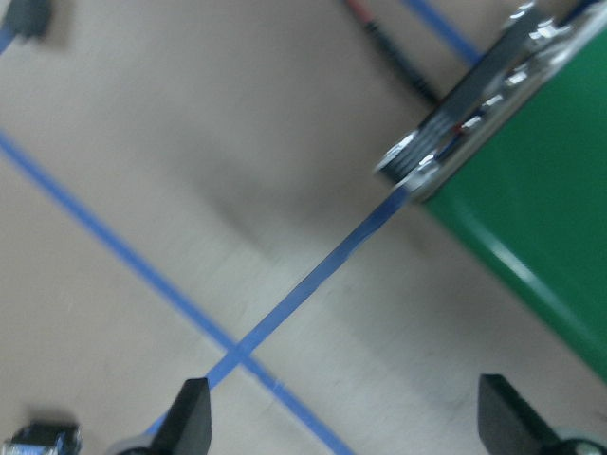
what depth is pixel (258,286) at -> 27.3 cm
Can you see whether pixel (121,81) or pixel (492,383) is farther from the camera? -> Pixel (121,81)
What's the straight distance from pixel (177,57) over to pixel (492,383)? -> 23.4 cm
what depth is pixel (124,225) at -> 27.1 cm
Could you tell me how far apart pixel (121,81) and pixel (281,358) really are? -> 19.4 cm
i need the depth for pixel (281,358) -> 27.8 cm
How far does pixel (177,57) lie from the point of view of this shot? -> 25.8 cm
